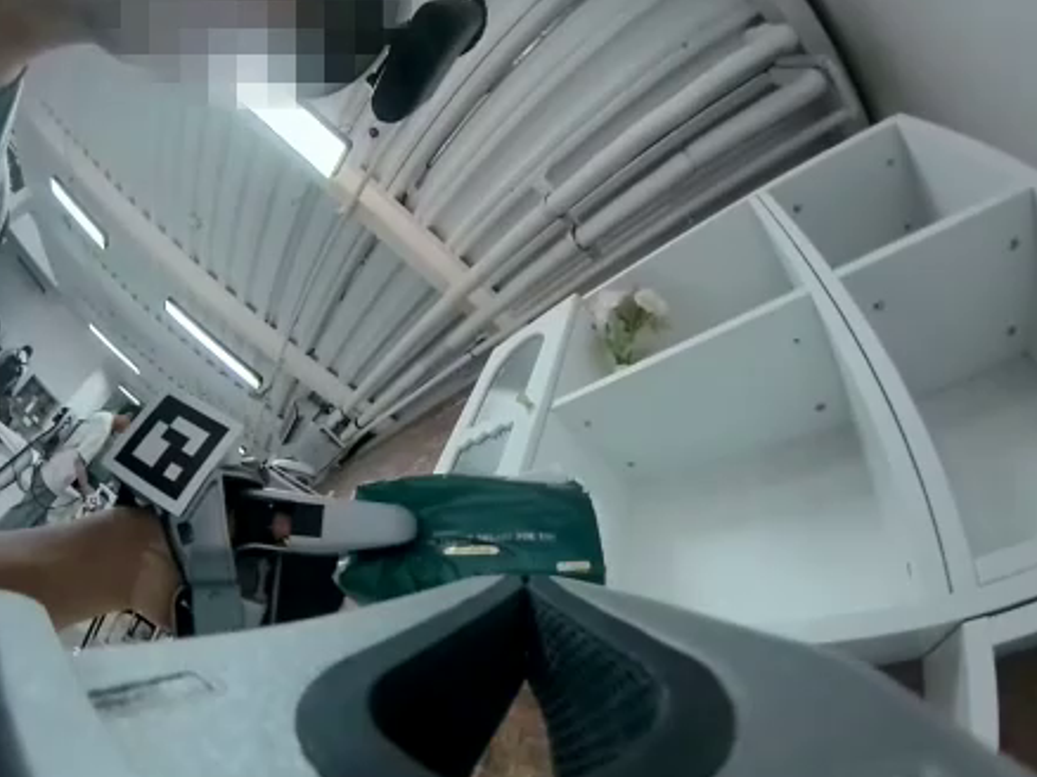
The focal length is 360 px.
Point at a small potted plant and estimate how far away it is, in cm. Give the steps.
Position in the image: (626, 318)
Opposite edges: (599, 337), (663, 302)
Size in pixels = √((663 − 599)² + (337 − 302)²) = 73 px
Physical size ≈ 13.9 cm
Distance from the camera = focal length × physical size ÷ size in pixels = 360 × 13.9 ÷ 73 = 68.5 cm
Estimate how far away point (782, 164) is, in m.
0.910
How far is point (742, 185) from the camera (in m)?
1.010
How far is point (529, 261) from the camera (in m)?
1.553
